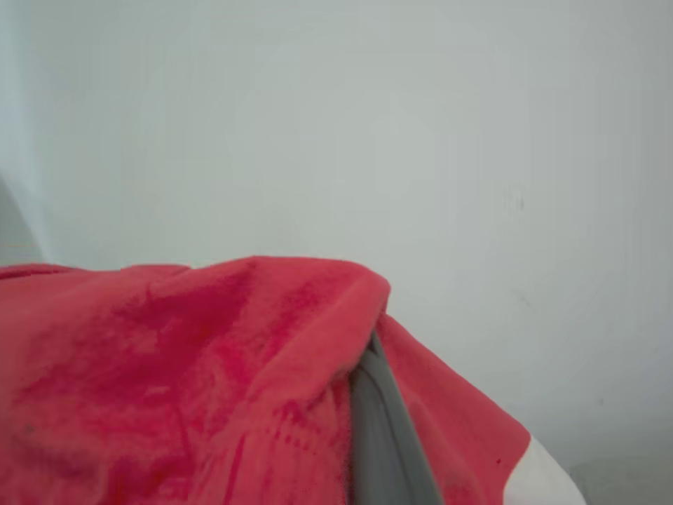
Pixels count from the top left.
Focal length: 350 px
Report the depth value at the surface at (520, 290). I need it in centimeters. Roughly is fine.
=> ~55 cm.
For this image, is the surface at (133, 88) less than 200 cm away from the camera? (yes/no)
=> Yes.
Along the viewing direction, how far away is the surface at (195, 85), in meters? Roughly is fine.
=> ~0.65 m.
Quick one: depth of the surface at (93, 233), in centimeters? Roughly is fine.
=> ~81 cm.
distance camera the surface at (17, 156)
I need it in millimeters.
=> ~835 mm.
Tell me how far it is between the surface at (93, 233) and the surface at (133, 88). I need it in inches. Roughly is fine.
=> ~14 in.
